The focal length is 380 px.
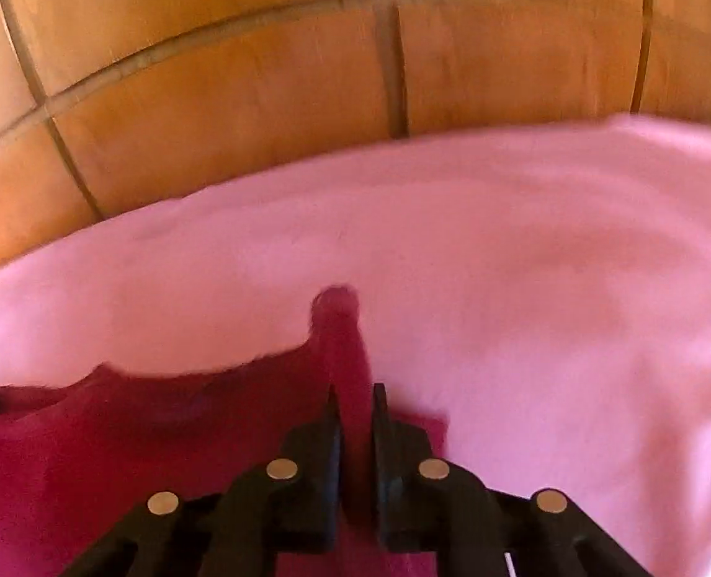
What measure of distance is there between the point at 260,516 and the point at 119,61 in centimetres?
41.1

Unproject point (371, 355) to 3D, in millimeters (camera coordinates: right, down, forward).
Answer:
(8, 31, 174)

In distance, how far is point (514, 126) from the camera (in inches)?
14.55

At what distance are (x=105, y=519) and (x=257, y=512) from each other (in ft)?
0.391

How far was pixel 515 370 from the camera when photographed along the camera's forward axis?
156 millimetres

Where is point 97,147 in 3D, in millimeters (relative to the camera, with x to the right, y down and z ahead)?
(-283, -159, 331)

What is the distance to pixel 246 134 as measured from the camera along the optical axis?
0.366 metres

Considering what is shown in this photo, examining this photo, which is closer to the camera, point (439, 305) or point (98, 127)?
point (439, 305)

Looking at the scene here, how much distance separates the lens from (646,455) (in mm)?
114

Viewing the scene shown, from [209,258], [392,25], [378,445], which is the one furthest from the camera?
[392,25]

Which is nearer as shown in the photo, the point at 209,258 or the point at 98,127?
the point at 209,258

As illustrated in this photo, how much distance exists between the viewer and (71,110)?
0.293 m

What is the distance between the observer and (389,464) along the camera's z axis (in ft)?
0.271

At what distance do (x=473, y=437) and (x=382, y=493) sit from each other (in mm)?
77

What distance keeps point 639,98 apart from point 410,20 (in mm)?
356

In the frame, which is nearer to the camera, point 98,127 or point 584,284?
point 584,284

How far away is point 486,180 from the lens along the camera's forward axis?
27.9cm

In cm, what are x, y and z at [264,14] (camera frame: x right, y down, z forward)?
(-8.4, -25.9, 28.6)

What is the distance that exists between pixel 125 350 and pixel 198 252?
93mm

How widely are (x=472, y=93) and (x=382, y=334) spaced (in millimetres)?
329

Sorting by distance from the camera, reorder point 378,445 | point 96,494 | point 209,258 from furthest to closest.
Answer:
1. point 209,258
2. point 96,494
3. point 378,445

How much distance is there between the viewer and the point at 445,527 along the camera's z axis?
2.45 inches

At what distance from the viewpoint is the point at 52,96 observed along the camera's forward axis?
0.903 feet
